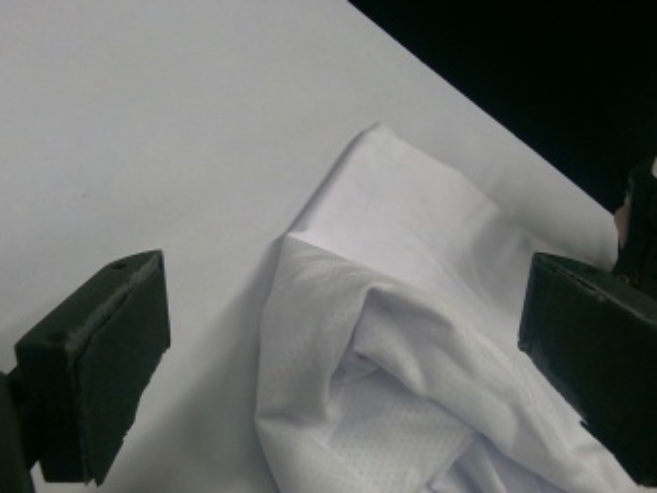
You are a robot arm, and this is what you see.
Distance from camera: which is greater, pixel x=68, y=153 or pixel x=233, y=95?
pixel x=233, y=95
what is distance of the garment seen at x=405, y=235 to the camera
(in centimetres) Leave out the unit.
24.5
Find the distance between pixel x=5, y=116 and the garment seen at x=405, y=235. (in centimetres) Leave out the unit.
18.8
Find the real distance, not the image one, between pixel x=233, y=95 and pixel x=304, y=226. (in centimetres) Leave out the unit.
9.3
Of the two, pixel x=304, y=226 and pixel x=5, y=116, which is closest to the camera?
pixel x=5, y=116
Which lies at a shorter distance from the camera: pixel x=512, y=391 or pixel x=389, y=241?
pixel x=512, y=391
